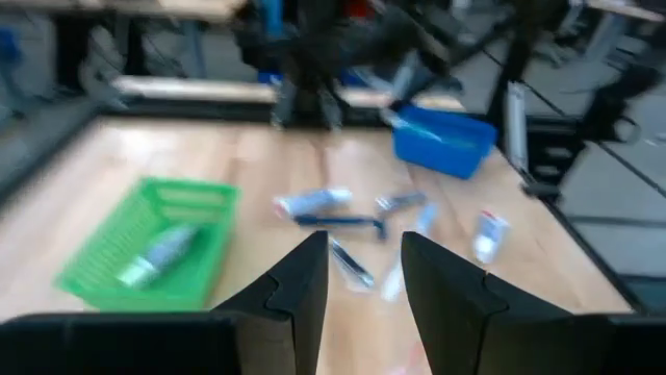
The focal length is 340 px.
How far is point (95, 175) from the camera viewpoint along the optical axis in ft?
1.542

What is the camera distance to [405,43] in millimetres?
298

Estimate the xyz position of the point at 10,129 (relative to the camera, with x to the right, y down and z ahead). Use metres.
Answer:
(-2.041, -0.382, 2.096)

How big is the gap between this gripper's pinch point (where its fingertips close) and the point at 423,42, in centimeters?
24.4

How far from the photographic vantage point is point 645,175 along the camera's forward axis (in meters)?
2.214

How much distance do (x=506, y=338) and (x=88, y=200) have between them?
0.510 meters

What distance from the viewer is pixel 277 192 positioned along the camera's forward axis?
475 millimetres

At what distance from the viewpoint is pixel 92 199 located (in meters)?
0.431

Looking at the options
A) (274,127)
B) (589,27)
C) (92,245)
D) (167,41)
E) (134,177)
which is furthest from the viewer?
(589,27)

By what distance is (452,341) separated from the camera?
0.071 meters

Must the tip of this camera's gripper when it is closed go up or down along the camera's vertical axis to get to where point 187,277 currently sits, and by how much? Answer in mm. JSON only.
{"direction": "down", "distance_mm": 71}

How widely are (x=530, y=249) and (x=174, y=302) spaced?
0.409 metres

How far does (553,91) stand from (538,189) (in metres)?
3.217

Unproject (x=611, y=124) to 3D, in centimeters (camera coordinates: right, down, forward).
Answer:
(55.7, -13.3, 67.3)

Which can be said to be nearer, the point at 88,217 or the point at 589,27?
the point at 88,217

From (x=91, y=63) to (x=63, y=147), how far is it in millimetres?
2483

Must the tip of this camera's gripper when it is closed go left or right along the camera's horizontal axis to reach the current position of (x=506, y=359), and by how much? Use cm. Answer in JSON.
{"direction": "right", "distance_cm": 1.7}

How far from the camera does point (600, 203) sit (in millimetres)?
1938

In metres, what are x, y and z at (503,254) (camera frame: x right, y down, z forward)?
(0.207, 0.079, 0.414)

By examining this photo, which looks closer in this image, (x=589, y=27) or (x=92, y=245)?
(x=92, y=245)

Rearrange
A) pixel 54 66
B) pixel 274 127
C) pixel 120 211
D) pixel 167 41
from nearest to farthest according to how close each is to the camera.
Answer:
pixel 120 211, pixel 274 127, pixel 54 66, pixel 167 41

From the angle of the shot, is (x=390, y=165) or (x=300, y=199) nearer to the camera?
(x=300, y=199)

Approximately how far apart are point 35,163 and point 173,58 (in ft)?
9.509

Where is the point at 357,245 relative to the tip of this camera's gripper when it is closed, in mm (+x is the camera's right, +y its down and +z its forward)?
(16, 47, 297)

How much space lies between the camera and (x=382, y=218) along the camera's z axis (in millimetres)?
449

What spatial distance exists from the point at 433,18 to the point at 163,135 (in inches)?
18.77

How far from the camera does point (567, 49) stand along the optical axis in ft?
12.192
